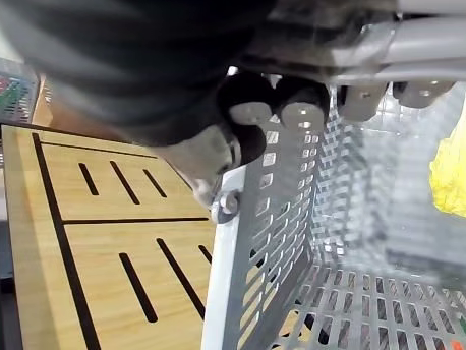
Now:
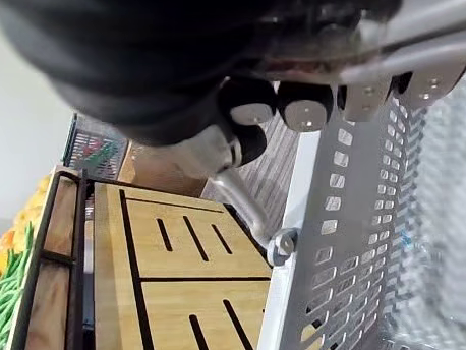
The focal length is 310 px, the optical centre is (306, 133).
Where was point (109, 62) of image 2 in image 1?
on the gripper
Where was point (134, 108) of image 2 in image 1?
on the gripper
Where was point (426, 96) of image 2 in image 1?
on the gripper
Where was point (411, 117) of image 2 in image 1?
hidden
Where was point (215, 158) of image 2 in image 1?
on the gripper
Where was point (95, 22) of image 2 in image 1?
on the gripper
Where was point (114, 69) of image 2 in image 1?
on the gripper
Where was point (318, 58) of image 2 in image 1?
on the gripper
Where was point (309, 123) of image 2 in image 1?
on the gripper
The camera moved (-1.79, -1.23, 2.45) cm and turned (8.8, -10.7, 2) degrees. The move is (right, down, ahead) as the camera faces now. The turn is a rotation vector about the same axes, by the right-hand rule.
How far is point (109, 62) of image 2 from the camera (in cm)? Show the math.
Same point in image 1: it moves with the camera, so can't triangulate
Depth ≈ 5.3 cm
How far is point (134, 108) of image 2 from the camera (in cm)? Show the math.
Same point in image 1: it moves with the camera, so can't triangulate
Depth ≈ 6.3 cm
